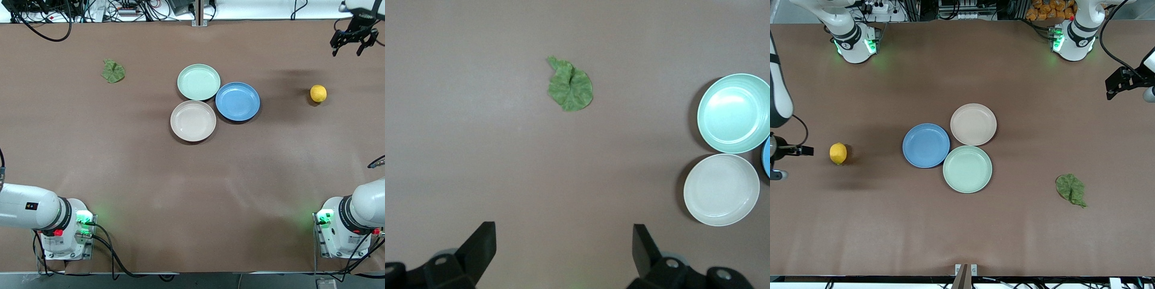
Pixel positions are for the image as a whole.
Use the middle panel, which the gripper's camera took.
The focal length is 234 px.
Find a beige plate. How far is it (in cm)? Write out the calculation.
Pixel: (721, 189)
Endpoints: (694, 216), (748, 162)
Size in pixels = sqrt((748 - 694)^2 + (216 - 162)^2) = 76 px
True size ≈ 19.8 cm
Distance = focal length * true size / size in pixels = 234 * 19.8 / 76 = 61.0 cm
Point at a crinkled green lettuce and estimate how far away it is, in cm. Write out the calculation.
Pixel: (570, 88)
Endpoints: (570, 63), (570, 111)
Size in pixels = 111 - 63 = 48 px
True size ≈ 11.8 cm
Distance = focal length * true size / size in pixels = 234 * 11.8 / 48 = 57.5 cm
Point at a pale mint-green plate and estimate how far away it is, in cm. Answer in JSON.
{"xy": [736, 112], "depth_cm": 59.2}
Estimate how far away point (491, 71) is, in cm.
59.3
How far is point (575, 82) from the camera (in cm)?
58.8
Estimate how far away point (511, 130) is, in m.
0.61
